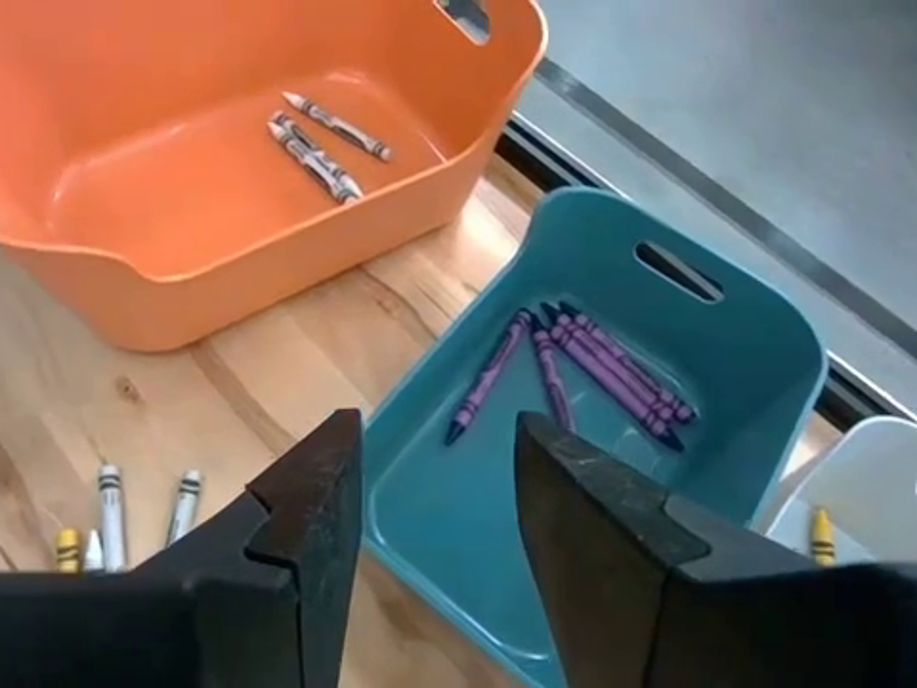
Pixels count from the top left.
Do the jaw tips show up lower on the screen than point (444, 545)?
no

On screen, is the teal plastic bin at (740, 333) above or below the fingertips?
above

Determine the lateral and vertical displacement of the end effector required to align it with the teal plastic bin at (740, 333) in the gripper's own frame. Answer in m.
right 0.155 m, down 0.045 m

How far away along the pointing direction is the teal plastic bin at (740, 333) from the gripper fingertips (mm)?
183 mm

